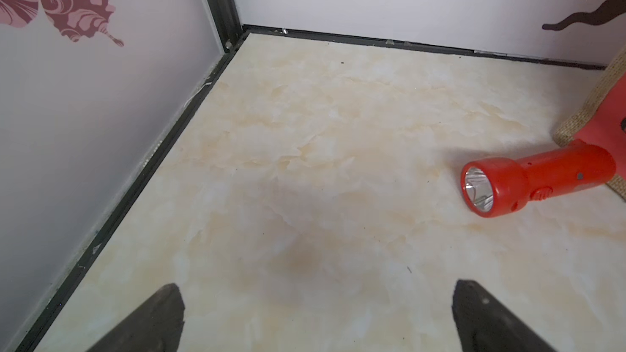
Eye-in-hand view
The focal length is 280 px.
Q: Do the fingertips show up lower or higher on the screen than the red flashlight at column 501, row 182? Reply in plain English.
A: The fingertips are lower in the photo.
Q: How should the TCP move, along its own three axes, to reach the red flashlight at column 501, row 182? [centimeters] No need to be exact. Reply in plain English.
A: In the end effector's frame, the offset from the fingertips to the red flashlight at column 501, row 182 is 14 centimeters right, 4 centimeters down and 12 centimeters forward.
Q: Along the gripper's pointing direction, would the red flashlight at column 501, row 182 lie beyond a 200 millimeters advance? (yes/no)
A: No.
